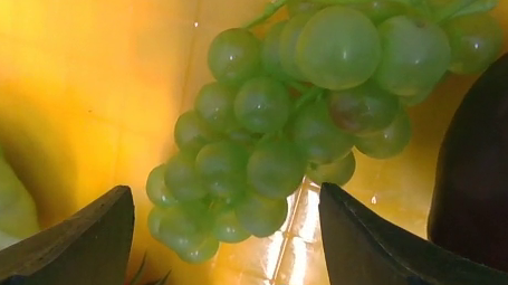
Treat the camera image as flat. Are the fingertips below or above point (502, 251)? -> above
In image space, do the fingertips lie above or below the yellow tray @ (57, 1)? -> below
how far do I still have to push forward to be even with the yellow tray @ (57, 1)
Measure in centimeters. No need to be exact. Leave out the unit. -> 8
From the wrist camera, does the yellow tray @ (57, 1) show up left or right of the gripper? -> left
